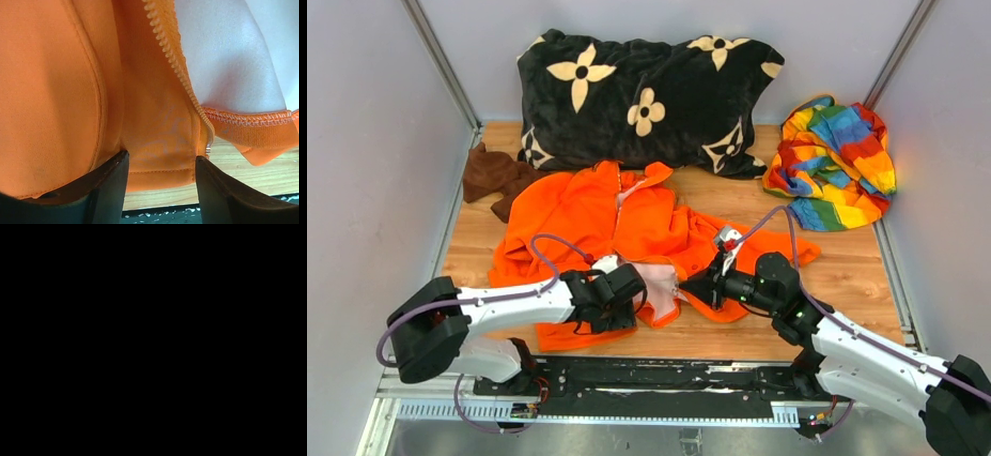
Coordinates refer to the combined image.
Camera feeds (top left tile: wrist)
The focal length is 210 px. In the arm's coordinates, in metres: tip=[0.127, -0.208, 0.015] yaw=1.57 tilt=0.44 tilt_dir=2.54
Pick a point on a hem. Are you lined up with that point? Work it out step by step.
Hem: pixel (159, 174)
Spot straight below the gripper: (160, 159)
Offset right in the image ≈ -0.002 m
Offset up in the image ≈ -0.013 m
Image right, in the arm's axes = (cos(yaw), sin(yaw)) = (cos(1.57), sin(1.57)) = (0.001, 1.000)
Image up, in the arm's axes = (-sin(yaw), cos(yaw)) = (-1.000, 0.001)
Move = offset right × image right + offset up × image up = -0.002 × (0.001, 1.000) + (-0.013) × (-1.000, 0.001) = (0.013, -0.002) m
Target = tip + move = (0.127, -0.208) + (0.013, -0.002) = (0.140, -0.210) m
Length of the move = √(0.013² + (-0.002)²) = 0.013 m
Lined up (within 0.02 m)? 0.013 < 0.02, so yes
